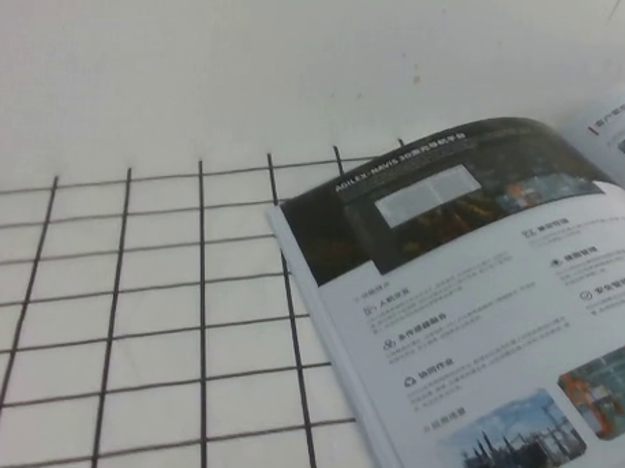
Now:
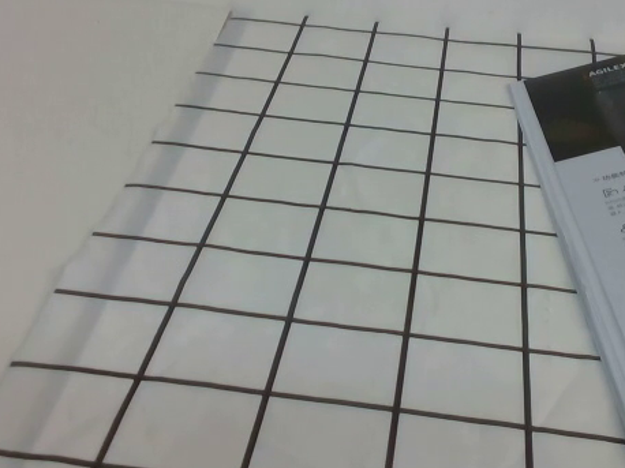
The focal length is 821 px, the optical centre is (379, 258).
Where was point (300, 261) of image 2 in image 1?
[88, 461]
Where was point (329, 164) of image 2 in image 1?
[103, 342]
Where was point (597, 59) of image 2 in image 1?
[342, 168]
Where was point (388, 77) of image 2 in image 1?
[149, 228]
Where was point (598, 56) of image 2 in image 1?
[343, 164]
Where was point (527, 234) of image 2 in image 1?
[304, 369]
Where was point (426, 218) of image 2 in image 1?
[207, 378]
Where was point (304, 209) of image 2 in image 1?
[85, 400]
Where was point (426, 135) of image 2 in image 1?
[196, 285]
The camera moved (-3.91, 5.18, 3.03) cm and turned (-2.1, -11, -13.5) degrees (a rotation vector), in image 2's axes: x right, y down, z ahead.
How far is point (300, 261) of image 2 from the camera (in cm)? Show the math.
In image 1: (88, 461)
Lens distortion: small
Without the rotation = (88, 461) rotated by (2.1, 11, 13.5) degrees = (223, 369)
Shift in y = 369 − 261 = 108 px
Pixels from centre = 369 − 258 = 111 px
Depth = (focal length × move down − pixels from centre × move ahead) ÷ shift = (821 × 5.18 − 111 × 3.03) ÷ 108 = (4252.78 − 336.33) ÷ 108 = 3916.45 ÷ 108 = 36.3 cm
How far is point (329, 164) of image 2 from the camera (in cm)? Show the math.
In image 1: (103, 342)
Lens distortion: small
Without the rotation = (103, 342) rotated by (2.1, 11, 13.5) degrees = (261, 263)
Shift in y = 263 − 164 = 99 px
Pixels from centre = 263 − 258 = 5 px
Depth = (focal length × move down − pixels from centre × move ahead) ÷ shift = (821 × 5.18 − 5 × 3.03) ÷ 99 = (4252.78 − 15.15) ÷ 99 = 4237.63 ÷ 99 = 42.8 cm
